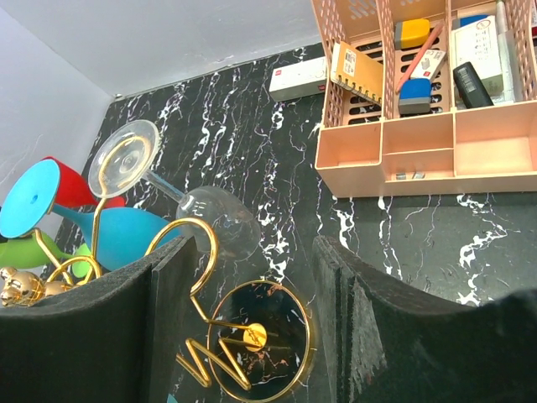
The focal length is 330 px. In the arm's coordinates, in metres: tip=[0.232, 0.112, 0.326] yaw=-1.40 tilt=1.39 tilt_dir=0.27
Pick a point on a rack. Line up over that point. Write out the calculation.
Rack: at (478, 150)
Spot straight below the gripper: (378, 325)
Gap right in the picture ≈ 0.157 m
Gap up in the picture ≈ 0.190 m
Picture right, in the arm's axes = (cos(yaw), sin(yaw)) = (cos(-1.40), sin(-1.40)) = (0.170, -0.985)
Picture up, in the arm's axes = (-sin(yaw), cos(yaw)) = (0.985, 0.170)
Move = gap right × picture right + gap up × picture up = 0.157 × (0.170, -0.985) + 0.190 × (0.985, 0.170) = (0.214, -0.122) m
New position = tip + move = (0.232, 0.112) + (0.214, -0.122) = (0.446, -0.010) m
Length of the move = √(0.214² + (-0.122)²) = 0.246 m
Lined up to begin with (within 0.02 m)? 0.246 ≥ 0.02, so no
